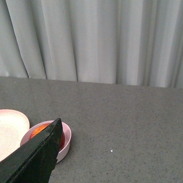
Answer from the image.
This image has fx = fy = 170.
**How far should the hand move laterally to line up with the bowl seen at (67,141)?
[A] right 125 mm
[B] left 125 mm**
[B] left 125 mm

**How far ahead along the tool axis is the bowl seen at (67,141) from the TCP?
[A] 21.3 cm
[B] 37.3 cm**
[A] 21.3 cm

